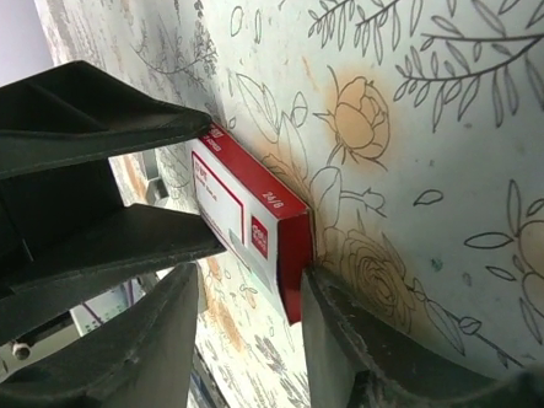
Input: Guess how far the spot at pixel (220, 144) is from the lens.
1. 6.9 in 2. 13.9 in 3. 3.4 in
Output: 1. 6.9 in
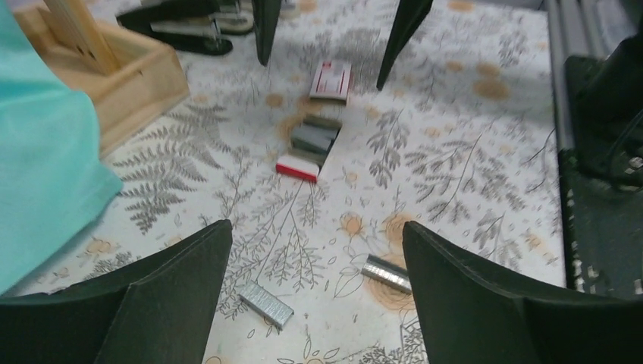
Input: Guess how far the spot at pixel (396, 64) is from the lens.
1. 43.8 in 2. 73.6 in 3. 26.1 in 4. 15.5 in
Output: 4. 15.5 in
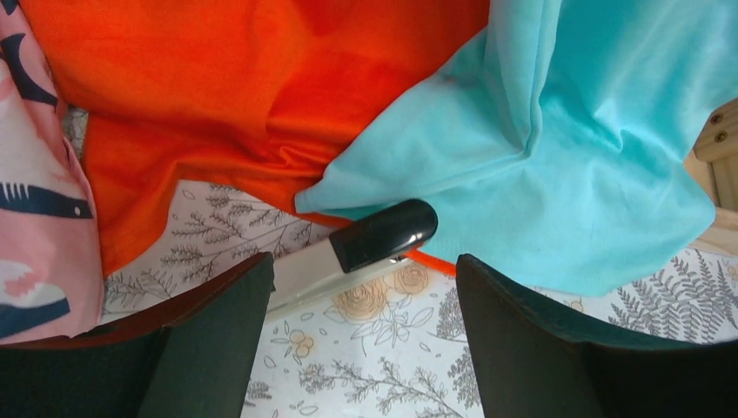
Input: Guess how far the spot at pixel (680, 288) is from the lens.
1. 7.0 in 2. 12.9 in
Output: 2. 12.9 in
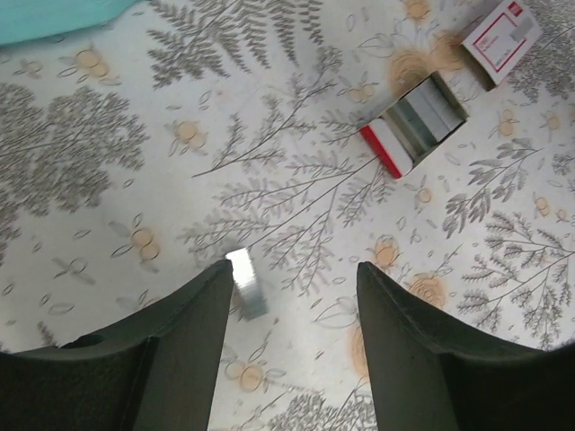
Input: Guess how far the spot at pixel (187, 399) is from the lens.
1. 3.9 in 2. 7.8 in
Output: 1. 3.9 in
